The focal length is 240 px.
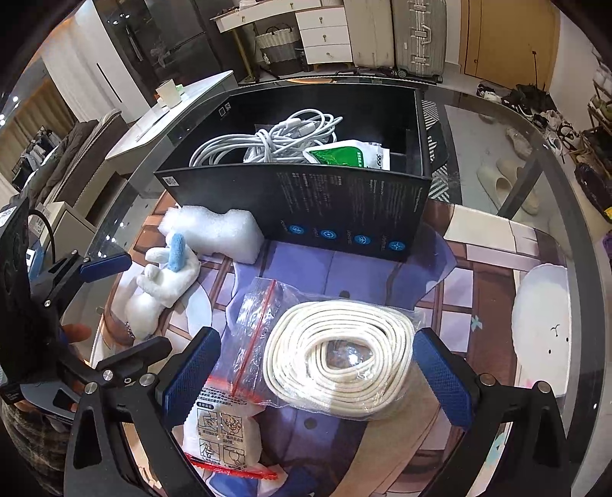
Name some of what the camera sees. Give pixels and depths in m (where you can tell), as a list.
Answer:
- green-white packet (348,155): 0.151 m
- small printed sachet (222,432): 0.098 m
- plush (161,282): 0.147 m
- clear zip bag (337,356)

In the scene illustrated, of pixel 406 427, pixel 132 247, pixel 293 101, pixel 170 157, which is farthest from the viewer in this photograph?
pixel 132 247

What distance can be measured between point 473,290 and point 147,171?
1.625ft

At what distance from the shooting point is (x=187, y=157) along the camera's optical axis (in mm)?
153

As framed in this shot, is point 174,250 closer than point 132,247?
Yes

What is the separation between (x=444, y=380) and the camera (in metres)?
0.07

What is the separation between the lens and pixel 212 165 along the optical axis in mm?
114

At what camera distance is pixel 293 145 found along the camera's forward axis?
159 millimetres

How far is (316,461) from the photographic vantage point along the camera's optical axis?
103 millimetres

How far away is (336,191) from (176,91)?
1087 millimetres

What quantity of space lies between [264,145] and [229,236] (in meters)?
0.07

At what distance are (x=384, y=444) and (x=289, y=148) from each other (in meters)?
0.21

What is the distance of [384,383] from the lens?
100mm

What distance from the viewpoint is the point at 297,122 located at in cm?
16.5

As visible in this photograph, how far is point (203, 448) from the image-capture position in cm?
9.3

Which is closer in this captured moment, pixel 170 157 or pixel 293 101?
pixel 170 157

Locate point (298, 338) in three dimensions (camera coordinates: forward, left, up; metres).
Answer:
(0.122, 0.010, -0.039)

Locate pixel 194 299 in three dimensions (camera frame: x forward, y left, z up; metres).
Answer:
(0.164, 0.096, -0.027)
